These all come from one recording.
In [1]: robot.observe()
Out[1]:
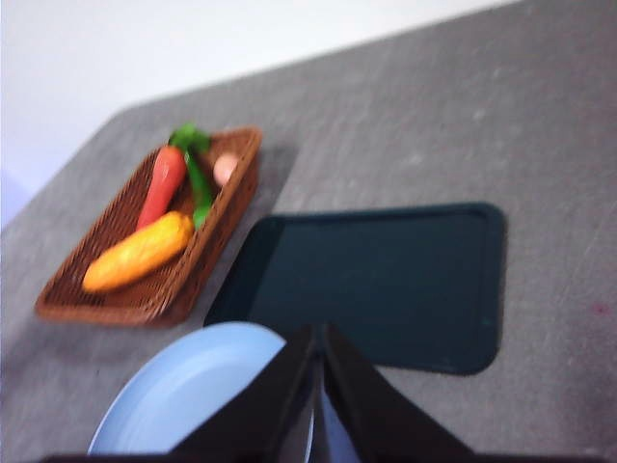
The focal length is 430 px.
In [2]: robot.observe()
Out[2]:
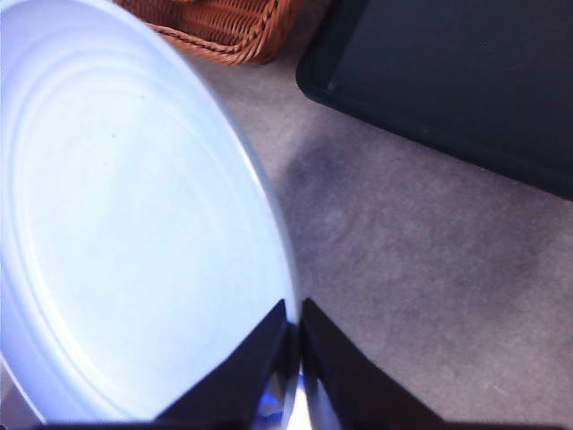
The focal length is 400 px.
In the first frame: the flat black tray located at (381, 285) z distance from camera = 14.8 inches
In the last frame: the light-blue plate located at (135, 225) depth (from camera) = 6.2 inches
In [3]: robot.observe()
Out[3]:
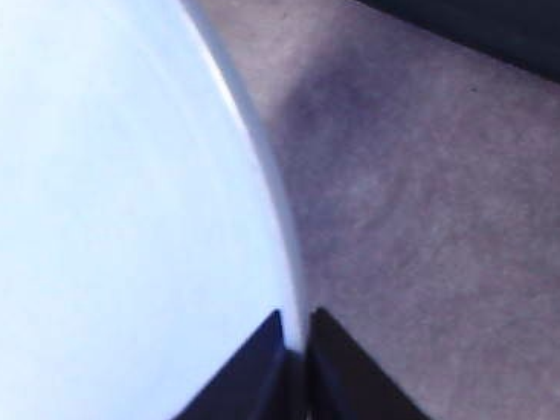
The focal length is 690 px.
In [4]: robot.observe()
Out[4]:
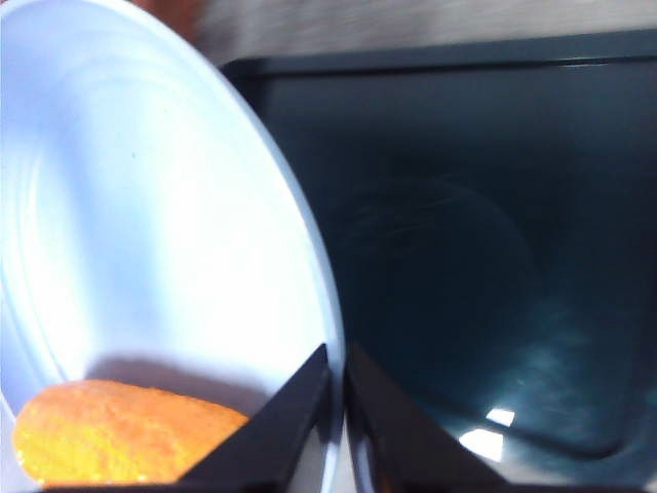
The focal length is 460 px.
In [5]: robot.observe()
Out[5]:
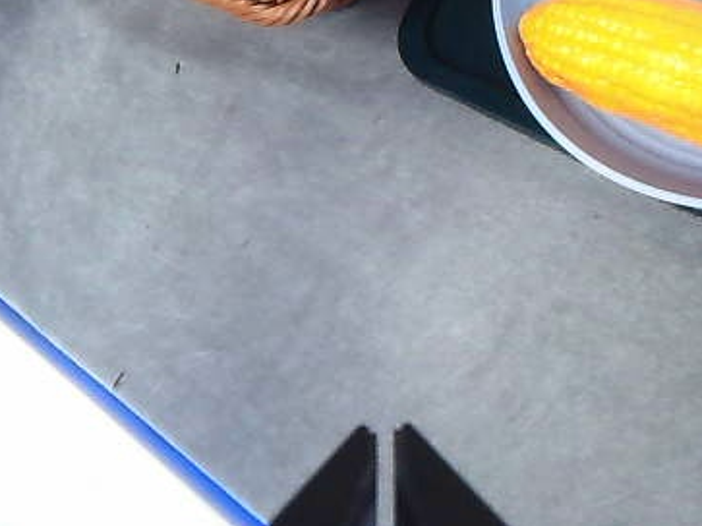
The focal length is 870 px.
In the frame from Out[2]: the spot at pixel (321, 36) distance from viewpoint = 13.7 inches
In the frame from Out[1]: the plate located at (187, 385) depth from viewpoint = 15.4 inches
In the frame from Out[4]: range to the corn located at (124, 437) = 5.3 inches
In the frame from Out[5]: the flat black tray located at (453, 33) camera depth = 14.5 inches
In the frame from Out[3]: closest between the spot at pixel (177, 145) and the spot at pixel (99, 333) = The spot at pixel (177, 145)
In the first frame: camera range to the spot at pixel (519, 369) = 11.4 inches
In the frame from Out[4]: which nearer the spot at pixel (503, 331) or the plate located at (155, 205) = The plate located at (155, 205)
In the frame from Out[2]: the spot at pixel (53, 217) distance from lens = 7.4 inches
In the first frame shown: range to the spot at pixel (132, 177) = 22.5 inches
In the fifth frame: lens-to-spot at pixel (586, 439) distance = 12.3 inches
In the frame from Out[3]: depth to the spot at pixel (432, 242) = 11.7 inches
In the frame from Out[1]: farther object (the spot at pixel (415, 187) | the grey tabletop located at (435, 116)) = The grey tabletop located at (435, 116)
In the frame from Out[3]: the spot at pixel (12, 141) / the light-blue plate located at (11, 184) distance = 0.4 inches
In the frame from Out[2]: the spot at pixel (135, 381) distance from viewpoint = 6.9 inches
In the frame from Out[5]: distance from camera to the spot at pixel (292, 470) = 14.4 inches
